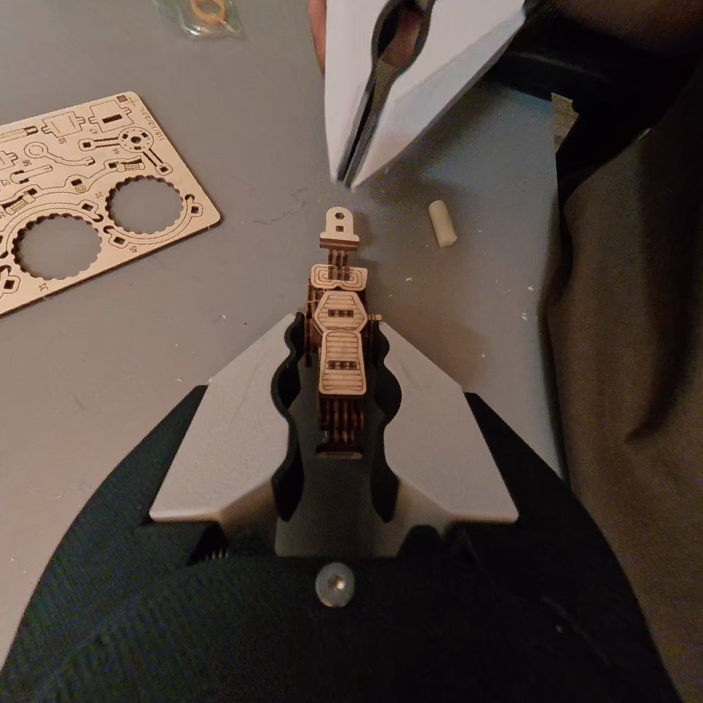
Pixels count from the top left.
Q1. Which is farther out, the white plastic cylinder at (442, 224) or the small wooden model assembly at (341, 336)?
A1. white plastic cylinder

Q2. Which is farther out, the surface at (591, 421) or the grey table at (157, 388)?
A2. surface at (591, 421)

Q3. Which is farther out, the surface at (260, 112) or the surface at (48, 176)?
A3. surface at (260, 112)

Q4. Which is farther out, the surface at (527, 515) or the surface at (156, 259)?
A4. surface at (156, 259)

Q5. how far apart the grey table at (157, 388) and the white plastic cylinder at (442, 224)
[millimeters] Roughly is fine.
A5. 165

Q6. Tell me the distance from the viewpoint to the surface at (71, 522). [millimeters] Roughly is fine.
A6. 119

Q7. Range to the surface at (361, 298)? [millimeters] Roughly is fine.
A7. 147

